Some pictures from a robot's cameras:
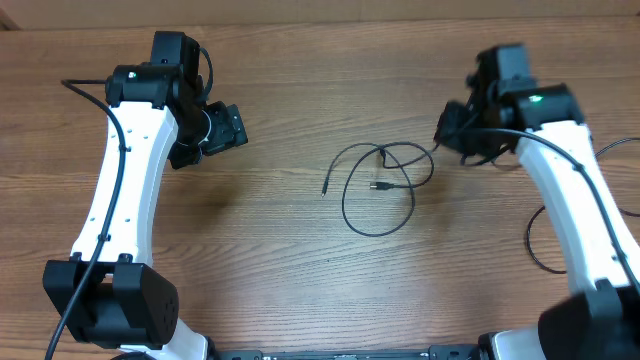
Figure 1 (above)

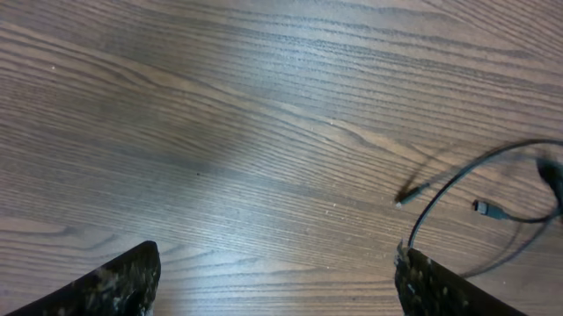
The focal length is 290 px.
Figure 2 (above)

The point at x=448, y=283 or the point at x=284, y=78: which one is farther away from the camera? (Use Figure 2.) The point at x=284, y=78.
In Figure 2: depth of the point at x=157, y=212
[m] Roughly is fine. Approx. 0.27 meters.
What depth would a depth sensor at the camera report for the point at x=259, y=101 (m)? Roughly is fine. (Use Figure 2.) Approx. 0.25 meters.
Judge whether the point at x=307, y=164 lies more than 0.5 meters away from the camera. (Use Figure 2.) No.
